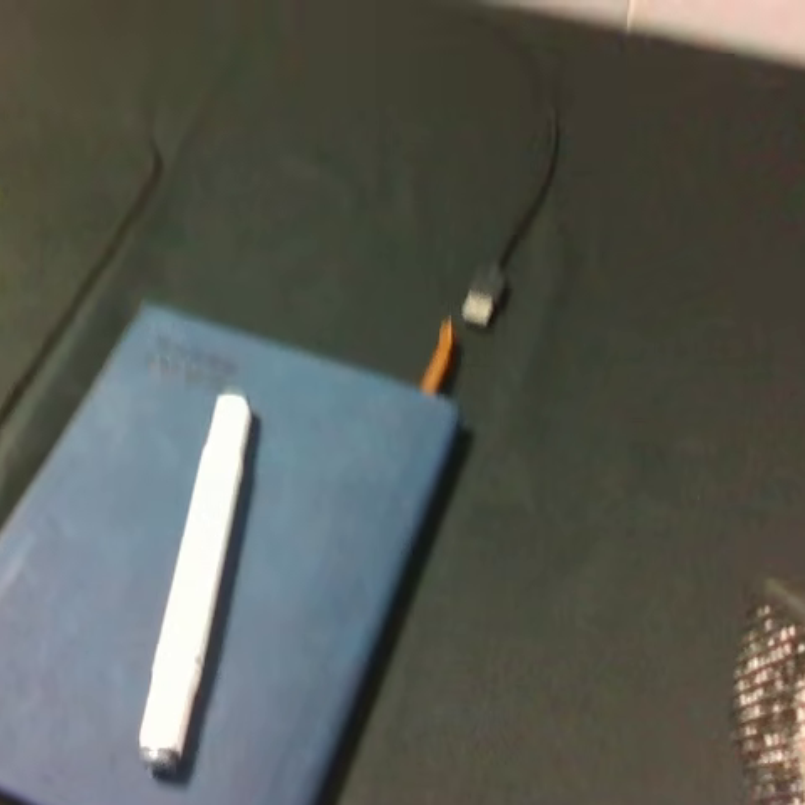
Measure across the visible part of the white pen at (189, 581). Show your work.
Actual size: about 1.8 cm
Edge pixels: (172, 578), (218, 588)
Apparent size = sqrt((218 - 172)^2 + (588 - 578)^2) = 47 px
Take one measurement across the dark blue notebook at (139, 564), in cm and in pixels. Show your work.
Actual size: about 15.8 cm
Edge pixels: (12, 516), (371, 652)
Apparent size = sqrt((371 - 12)^2 + (652 - 516)^2) = 384 px
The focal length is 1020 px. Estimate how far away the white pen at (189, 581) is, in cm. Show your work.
Depth = focal length * actual size / apparent size = 1020 * 1.8 / 47 = 39.1 cm
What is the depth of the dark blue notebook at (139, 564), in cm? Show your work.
Depth = focal length * actual size / apparent size = 1020 * 15.8 / 384 = 42.0 cm
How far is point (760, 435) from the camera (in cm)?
44.4
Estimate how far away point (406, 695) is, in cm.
39.0
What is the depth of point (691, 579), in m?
0.410
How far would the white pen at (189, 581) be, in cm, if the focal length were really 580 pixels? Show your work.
Depth = focal length * actual size / apparent size = 580 * 1.8 / 47 = 22.2 cm
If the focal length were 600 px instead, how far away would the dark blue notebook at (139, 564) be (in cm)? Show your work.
Depth = focal length * actual size / apparent size = 600 * 15.8 / 384 = 24.7 cm
